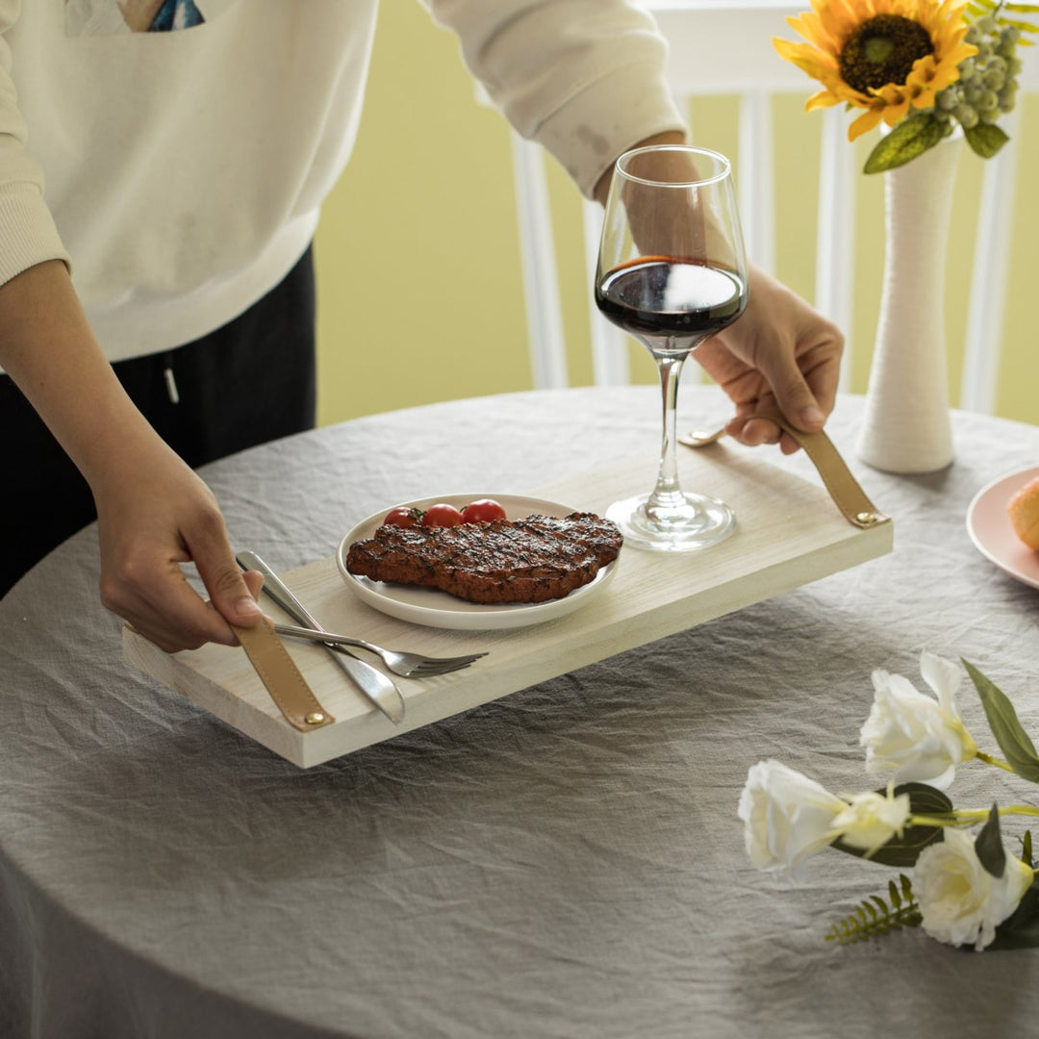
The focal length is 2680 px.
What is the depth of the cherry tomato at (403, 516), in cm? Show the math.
Edges: (385, 515), (421, 520)
Physical size ≈ 2.0 cm
Size in the image = √((421 − 385)² + (520 − 515)²) = 36 px
Distance = focal length × physical size ÷ size in the image = 2680 × 2.0 ÷ 36 = 148.9 cm
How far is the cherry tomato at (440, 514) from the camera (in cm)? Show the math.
Edges: (422, 517), (463, 517)
Physical size ≈ 2.2 cm
Size in the image = 463 − 422 = 41 px
Distance = focal length × physical size ÷ size in the image = 2680 × 2.2 ÷ 41 = 143.8 cm
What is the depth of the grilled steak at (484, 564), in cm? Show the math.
Edges: (345, 562), (618, 557)
Physical size ≈ 14.3 cm
Size in the image = √((618 − 345)² + (562 − 557)²) = 273 px
Distance = focal length × physical size ÷ size in the image = 2680 × 14.3 ÷ 273 = 140.4 cm
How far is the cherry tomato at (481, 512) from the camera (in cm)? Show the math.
Edges: (462, 516), (504, 509)
Physical size ≈ 2.3 cm
Size in the image = √((504 − 462)² + (516 − 509)²) = 43 px
Distance = focal length × physical size ÷ size in the image = 2680 × 2.3 ÷ 43 = 143.3 cm
